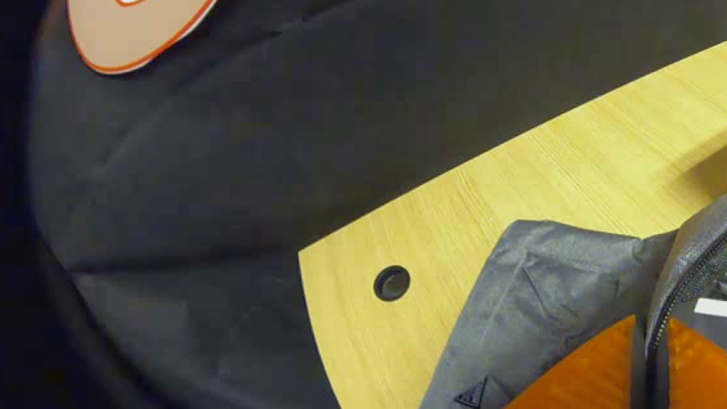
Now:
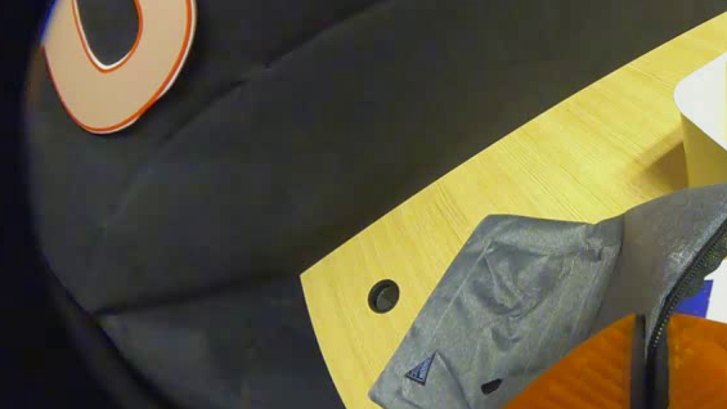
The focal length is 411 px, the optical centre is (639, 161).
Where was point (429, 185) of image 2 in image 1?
[450, 171]
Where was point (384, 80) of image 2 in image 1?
[426, 52]
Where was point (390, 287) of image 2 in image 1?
[400, 274]
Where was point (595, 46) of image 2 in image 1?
[638, 46]
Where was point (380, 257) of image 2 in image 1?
[390, 241]
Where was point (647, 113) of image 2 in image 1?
[685, 118]
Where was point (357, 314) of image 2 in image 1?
[359, 300]
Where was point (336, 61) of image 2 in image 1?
[380, 24]
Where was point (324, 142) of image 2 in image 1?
[351, 111]
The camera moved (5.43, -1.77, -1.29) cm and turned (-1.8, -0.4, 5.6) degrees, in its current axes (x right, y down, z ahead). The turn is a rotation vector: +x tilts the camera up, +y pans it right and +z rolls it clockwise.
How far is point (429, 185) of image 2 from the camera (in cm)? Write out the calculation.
Match in image 1: (450, 171)
Lens distortion: too large to triangulate
Depth ≈ 59.0 cm
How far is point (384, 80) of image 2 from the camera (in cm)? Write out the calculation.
Match in image 1: (426, 52)
Lens distortion: too large to triangulate
Depth ≈ 40.8 cm
